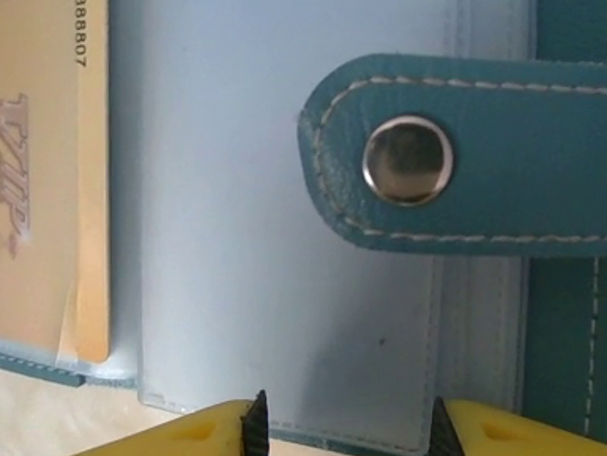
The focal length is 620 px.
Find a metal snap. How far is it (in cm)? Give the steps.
Position in the image: (409, 160)
Endpoints: (363, 160), (453, 160)
Size in the image = 453 - 363 = 90 px
Real size ≈ 1.0 cm
Distance from the camera = focal length · real size / size in the image = 620 · 1.0 / 90 = 6.9 cm
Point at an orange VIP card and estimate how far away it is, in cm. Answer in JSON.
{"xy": [14, 127], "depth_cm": 12.2}
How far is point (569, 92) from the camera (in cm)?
7.2
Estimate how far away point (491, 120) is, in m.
0.07
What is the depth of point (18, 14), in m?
0.12
